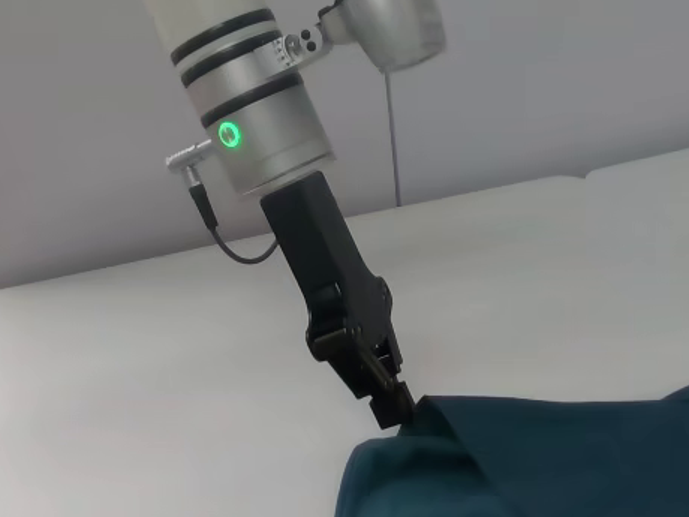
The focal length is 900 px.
distance from the grey wall seen at (586, 42) to pixel (211, 408) (cm): 49.6
pixel (211, 408) range from camera (cm): 58.0
pixel (438, 98) depth estimate (cm): 82.6
depth of the grey wall seen at (586, 42) (cm): 83.7
